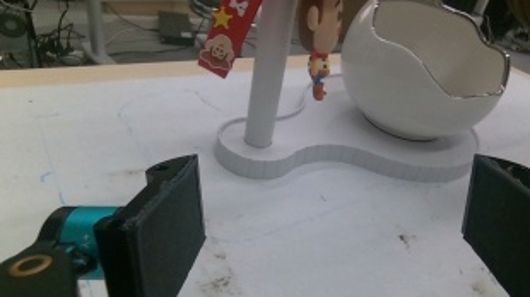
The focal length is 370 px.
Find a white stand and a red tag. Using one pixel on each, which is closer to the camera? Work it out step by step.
White stand: at (349, 152), depth ≈ 29.0 cm
Red tag: at (233, 21), depth ≈ 18.9 cm
Comparison: 18.9 < 29.0
Closer to the camera: red tag
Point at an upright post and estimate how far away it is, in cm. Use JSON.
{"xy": [267, 64], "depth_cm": 23.0}
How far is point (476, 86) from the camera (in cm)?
32.8
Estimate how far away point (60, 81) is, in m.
0.312
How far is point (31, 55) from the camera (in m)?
1.335
